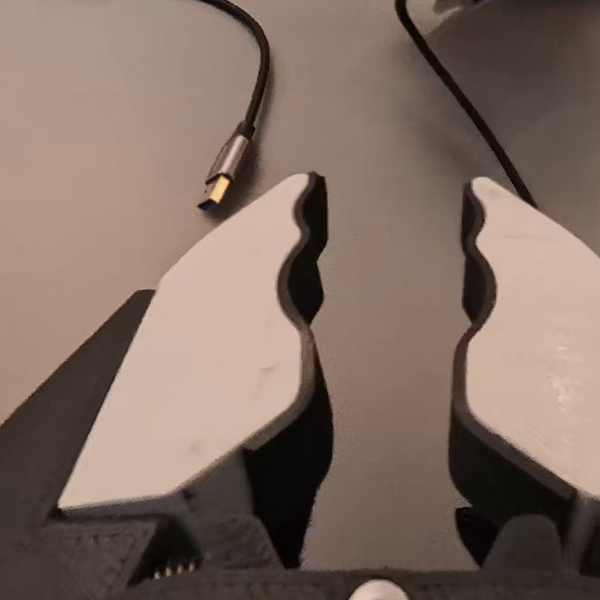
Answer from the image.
Pixel (161, 264) is how far from the camera? (in meters) Number only.
=> 0.229
how about pixel (586, 343), is it farther than 0.12 metres from the camera
True or false?
=> false
Which is nearest the camera out of pixel (204, 65) and pixel (554, 428)?
=> pixel (554, 428)
Would you say pixel (271, 283) or pixel (443, 423) is farther from the camera?
=> pixel (443, 423)
How much distance separates the camera from pixel (111, 393)? (in meters) Number only.
=> 0.083
Please estimate how far pixel (111, 393) lies from pixel (161, 264). (in meters) Number only.
=> 0.151
